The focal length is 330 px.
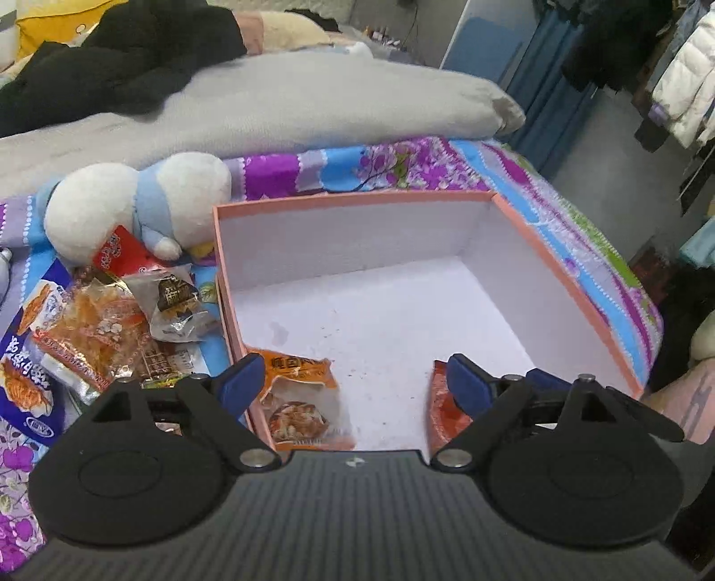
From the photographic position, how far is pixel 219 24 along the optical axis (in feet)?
1.709

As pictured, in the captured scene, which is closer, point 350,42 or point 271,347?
point 271,347

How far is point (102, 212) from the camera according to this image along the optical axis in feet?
0.825

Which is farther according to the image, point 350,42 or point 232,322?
point 350,42

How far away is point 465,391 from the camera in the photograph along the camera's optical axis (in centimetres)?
12.1

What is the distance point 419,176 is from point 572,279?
1.175 ft

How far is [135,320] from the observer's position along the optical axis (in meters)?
0.267

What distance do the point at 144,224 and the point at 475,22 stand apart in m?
1.861

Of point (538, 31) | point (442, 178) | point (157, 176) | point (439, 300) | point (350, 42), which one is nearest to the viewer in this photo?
point (157, 176)

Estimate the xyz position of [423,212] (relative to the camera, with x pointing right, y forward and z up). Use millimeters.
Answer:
(75, 369, 77)

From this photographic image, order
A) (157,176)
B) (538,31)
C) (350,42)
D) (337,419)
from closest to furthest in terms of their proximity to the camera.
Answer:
(337,419)
(157,176)
(350,42)
(538,31)

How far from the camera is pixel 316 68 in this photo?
66.7 centimetres

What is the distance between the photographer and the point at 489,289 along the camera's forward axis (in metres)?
0.439

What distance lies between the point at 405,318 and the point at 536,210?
488 millimetres

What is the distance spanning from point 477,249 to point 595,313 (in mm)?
193

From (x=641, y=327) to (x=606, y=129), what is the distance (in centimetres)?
182.4

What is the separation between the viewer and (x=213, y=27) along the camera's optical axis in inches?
20.41

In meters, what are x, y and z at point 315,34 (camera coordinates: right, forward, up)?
(-0.135, 0.854, 0.789)

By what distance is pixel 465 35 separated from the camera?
4.523ft

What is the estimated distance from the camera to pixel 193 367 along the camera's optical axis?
27.8cm

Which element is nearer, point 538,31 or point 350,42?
point 350,42

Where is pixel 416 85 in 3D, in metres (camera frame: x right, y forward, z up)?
(0.151, 0.738, 0.498)

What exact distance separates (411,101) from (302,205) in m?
0.530
